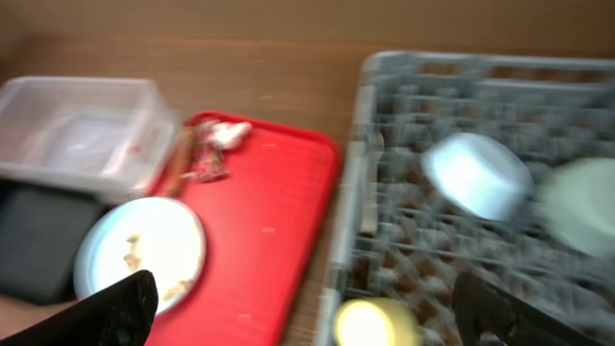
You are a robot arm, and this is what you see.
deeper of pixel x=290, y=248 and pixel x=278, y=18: pixel x=278, y=18
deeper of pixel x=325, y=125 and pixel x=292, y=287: pixel x=325, y=125
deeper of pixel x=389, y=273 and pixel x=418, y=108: pixel x=418, y=108
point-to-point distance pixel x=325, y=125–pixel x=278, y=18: 9.8 inches
